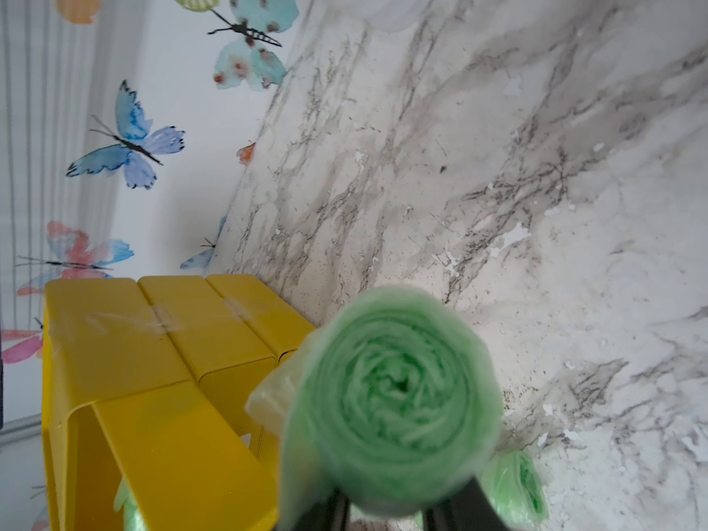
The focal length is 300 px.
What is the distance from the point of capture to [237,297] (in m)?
0.40

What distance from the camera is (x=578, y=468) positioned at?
0.19m

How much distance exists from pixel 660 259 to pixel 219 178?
55.5 cm

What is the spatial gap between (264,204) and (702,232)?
1.559 ft

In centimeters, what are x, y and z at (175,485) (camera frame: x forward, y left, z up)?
(17.1, 9.6, -11.1)

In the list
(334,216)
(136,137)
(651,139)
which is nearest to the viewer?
(651,139)

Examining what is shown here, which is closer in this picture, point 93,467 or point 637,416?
point 637,416

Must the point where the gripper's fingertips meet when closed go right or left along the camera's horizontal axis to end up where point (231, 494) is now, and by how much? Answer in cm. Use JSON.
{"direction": "left", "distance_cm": 7.6}

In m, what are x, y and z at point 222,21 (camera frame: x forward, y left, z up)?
(0.373, 0.158, 0.275)

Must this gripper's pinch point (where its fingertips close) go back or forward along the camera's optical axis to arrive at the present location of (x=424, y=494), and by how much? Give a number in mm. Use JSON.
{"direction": "back", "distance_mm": 41}

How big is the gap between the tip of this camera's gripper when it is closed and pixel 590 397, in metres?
0.18

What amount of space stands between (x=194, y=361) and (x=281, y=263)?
7.78 inches

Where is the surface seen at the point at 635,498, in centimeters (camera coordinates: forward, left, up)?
(17.2, -17.6, -13.6)

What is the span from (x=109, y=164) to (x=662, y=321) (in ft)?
1.96

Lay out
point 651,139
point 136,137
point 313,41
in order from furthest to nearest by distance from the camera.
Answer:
point 136,137 → point 313,41 → point 651,139

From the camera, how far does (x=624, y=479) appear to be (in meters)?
0.17

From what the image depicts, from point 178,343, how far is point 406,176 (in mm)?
259

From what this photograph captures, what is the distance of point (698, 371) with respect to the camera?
152mm

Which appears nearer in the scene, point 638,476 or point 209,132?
point 638,476

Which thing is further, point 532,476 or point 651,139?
point 532,476

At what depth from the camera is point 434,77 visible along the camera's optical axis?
26.9 centimetres

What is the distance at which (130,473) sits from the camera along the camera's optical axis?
0.564 feet

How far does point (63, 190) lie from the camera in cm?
42.5

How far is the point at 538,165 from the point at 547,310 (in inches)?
3.93

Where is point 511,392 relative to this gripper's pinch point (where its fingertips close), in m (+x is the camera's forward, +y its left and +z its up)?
(0.128, -0.115, -0.043)

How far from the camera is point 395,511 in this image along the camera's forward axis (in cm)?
6.1

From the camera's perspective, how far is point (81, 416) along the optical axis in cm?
20.9
